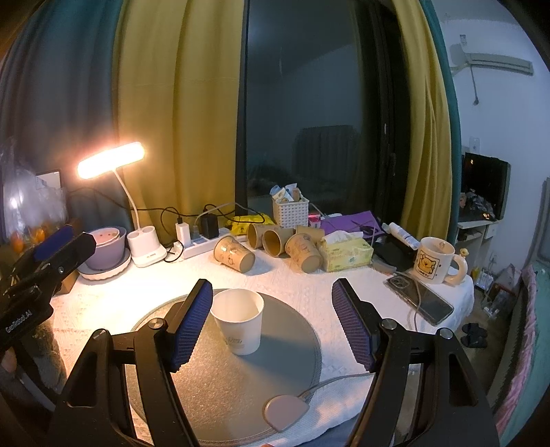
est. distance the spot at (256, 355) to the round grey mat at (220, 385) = 73 mm
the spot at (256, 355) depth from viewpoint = 265 mm
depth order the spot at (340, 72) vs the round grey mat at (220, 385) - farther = the spot at (340, 72)
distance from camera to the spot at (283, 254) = 568 mm
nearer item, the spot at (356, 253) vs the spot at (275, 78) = the spot at (356, 253)
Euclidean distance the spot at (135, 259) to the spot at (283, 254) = 415 mm
